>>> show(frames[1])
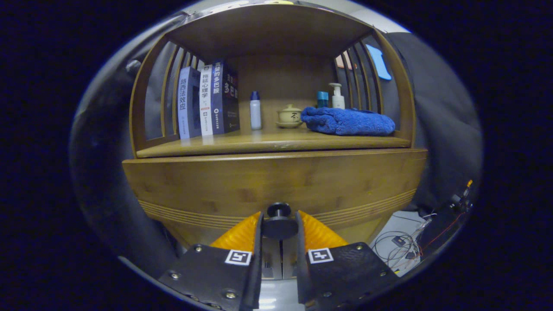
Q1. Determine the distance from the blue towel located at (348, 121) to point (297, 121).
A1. 0.220m.

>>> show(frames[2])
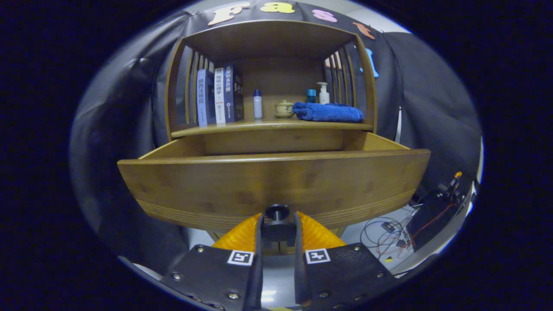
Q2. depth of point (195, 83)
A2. 0.367m.

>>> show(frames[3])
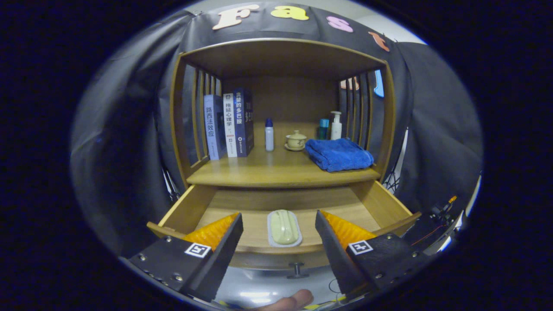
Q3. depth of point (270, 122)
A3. 0.536m.

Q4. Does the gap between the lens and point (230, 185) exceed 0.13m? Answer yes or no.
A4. Yes.

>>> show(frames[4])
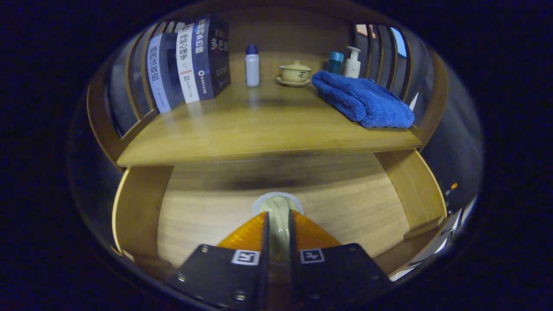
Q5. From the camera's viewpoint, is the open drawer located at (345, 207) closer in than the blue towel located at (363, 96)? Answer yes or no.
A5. No.

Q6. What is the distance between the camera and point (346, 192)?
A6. 0.247m.

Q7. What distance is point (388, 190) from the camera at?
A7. 0.241m.

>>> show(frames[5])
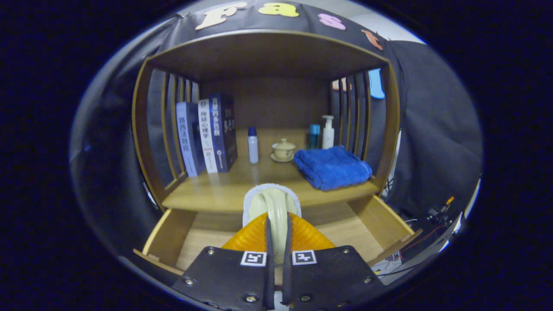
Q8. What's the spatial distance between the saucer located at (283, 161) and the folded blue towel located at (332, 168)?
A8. 0.207m.

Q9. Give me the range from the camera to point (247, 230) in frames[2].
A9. 0.107m.

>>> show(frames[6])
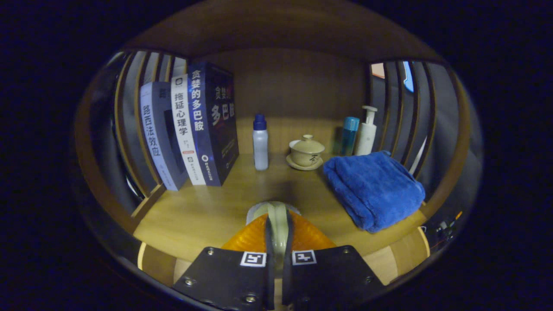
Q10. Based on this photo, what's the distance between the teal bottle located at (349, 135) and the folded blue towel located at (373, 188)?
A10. 0.197m.

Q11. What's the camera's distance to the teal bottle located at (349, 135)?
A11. 0.329m.

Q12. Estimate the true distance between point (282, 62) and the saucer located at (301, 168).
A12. 0.338m.

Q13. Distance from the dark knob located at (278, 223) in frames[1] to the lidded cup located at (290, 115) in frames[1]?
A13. 0.356m.

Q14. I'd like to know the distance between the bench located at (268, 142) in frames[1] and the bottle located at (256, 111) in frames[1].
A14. 0.283m.

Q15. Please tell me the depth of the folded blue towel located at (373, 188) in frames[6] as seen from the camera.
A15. 0.182m.

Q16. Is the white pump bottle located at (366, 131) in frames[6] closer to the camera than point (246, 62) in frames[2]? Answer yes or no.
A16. Yes.

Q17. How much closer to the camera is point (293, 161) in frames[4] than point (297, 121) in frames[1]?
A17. 0.113m.

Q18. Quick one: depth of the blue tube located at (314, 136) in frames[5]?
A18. 0.508m.

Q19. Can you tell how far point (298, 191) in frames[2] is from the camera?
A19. 0.156m.

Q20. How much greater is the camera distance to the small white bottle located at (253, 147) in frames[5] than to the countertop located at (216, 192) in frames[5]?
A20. 0.165m.

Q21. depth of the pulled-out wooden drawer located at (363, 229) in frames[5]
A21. 0.301m.

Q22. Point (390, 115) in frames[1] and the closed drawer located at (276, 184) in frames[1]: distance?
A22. 0.830m.

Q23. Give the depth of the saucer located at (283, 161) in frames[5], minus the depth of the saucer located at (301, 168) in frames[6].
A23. 0.162m.

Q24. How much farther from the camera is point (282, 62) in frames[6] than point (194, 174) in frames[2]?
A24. 0.160m.

